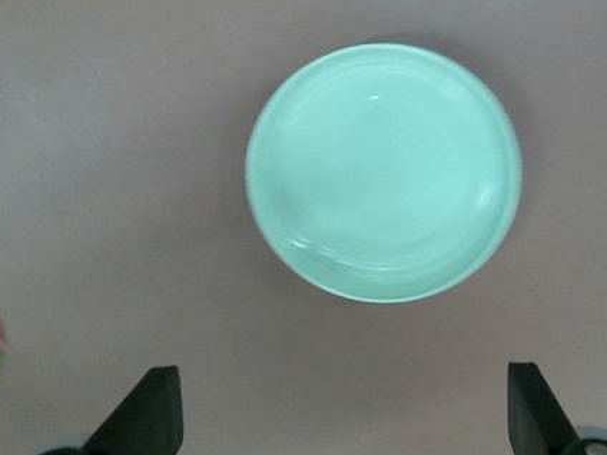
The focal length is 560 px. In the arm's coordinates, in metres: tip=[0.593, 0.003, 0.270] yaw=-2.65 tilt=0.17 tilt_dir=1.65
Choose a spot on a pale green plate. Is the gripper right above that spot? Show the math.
Pale green plate: at (382, 170)
Where the gripper would land: (387, 157)
Error right in the picture: about -0.003 m
Error up in the picture: about -0.011 m
Picture right, in the arm's axes = (cos(yaw), sin(yaw)) = (cos(-2.65), sin(-2.65)) = (-0.882, -0.472)
Picture up, in the arm's axes = (-sin(yaw), cos(yaw)) = (0.472, -0.882)
Move = error right * picture right + error up * picture up = -0.003 * (-0.882, -0.472) + (-0.011) * (0.472, -0.882) = (-0.003, 0.011) m
Goal = tip + move = (0.593, 0.003) + (-0.003, 0.011) = (0.590, 0.014) m
Length of the move = sqrt((-0.003)^2 + 0.011^2) = 0.011 m
Lined up (within 0.02 m)? 0.011 < 0.02, so yes
